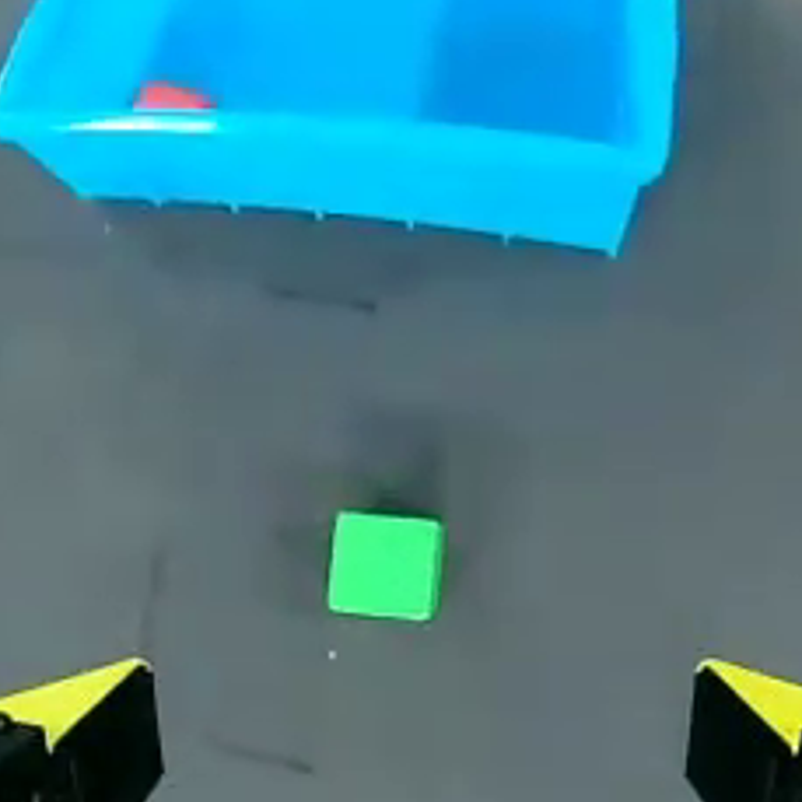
Along a one-metre shelf, which could you line up fewer of, end to end: the blue plastic box @ (401, 15) or the green cube @ (383, 576)? Answer: the blue plastic box
A slot cut to match the width of the blue plastic box @ (401, 15) is used for the green cube @ (383, 576). Is the slot too narrow or too wide for it? Answer: too wide
